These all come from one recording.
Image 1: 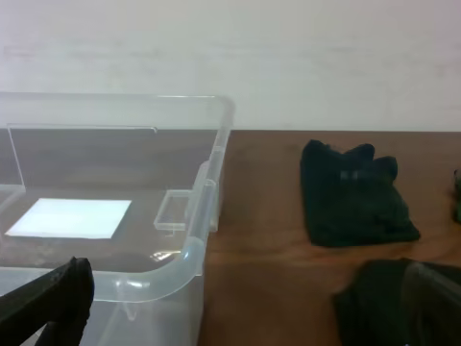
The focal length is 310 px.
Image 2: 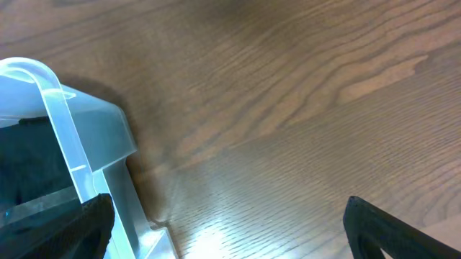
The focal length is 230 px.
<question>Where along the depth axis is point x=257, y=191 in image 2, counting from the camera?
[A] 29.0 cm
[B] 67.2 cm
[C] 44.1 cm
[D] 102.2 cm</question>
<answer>[A]</answer>
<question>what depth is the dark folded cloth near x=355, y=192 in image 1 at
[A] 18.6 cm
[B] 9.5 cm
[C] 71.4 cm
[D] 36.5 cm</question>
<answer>[D]</answer>
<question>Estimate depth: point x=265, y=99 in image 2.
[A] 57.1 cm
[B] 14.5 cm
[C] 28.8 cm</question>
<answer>[C]</answer>
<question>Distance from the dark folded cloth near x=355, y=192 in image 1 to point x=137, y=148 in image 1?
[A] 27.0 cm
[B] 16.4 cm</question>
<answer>[A]</answer>
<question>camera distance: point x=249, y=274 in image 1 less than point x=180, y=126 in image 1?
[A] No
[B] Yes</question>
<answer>[B]</answer>
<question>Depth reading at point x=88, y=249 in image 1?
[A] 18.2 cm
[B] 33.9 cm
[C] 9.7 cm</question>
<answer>[B]</answer>
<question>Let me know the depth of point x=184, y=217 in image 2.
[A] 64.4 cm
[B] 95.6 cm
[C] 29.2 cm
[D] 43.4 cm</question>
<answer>[C]</answer>
